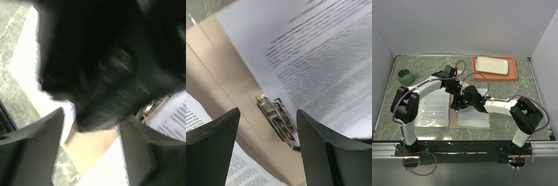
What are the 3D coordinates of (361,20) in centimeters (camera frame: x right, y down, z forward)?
(10.8, -9.5, 20.2)

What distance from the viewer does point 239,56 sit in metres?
0.17

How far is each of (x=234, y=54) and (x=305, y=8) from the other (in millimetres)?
97

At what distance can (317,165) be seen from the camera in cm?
8.3

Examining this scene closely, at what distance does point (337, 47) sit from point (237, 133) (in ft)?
0.59

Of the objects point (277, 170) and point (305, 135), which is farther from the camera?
point (277, 170)

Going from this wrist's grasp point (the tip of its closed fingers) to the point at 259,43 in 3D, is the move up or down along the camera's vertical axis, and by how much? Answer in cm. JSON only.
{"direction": "up", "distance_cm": 7.5}

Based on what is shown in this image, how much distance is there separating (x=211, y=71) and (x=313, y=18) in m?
0.13

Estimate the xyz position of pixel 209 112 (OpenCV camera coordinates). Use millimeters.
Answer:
(-86, 24, 184)

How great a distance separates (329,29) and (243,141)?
18.8 centimetres

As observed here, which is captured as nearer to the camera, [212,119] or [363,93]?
[212,119]

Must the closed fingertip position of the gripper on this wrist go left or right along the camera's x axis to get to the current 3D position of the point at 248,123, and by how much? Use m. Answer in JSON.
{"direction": "left", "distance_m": 0.030}

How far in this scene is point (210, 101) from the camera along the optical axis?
0.588ft

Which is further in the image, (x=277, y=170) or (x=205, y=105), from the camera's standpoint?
(x=277, y=170)

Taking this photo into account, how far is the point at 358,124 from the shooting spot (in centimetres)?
27.6

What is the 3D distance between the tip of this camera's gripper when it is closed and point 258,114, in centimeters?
6.0

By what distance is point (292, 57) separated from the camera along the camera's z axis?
0.627 ft

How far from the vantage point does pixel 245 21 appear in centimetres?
16.0

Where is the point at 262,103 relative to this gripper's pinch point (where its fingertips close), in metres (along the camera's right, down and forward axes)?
(-0.010, -0.005, 0.052)

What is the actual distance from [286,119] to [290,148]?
0.06 meters

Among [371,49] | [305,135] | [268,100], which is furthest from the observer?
[371,49]

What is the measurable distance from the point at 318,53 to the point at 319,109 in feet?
0.28

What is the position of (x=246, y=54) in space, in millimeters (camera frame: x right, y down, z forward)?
(-37, -44, 172)

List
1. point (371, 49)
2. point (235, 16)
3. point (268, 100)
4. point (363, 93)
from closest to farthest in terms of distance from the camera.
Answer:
1. point (235, 16)
2. point (268, 100)
3. point (371, 49)
4. point (363, 93)

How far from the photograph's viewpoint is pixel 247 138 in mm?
215

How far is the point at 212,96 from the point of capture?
178mm

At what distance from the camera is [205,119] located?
0.18 metres
